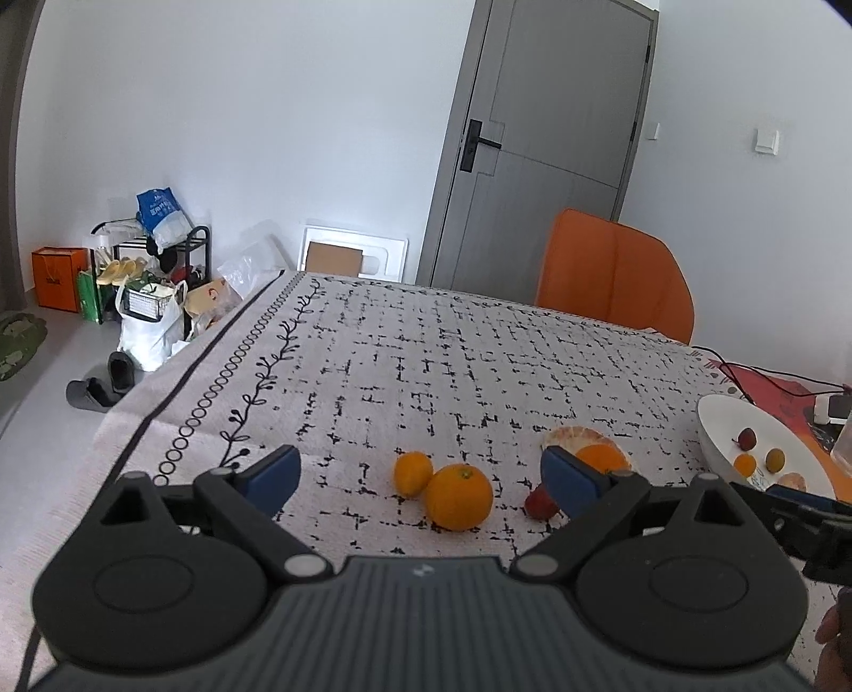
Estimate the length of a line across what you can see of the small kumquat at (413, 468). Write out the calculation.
Physical span: about 2.8 cm
Opposite edges: (398, 494), (423, 453)
Apparent span = sqrt((423 - 398)^2 + (494 - 453)^2) = 48 px
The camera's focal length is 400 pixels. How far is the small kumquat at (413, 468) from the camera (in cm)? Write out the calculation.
Depth = focal length * physical span / apparent span = 400 * 2.8 / 48 = 23.3 cm
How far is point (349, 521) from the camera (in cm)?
19.9
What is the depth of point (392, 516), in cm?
21.0
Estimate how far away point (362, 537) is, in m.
0.192
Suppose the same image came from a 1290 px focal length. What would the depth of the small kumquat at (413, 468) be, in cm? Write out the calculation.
Depth = focal length * physical span / apparent span = 1290 * 2.8 / 48 = 75.2 cm
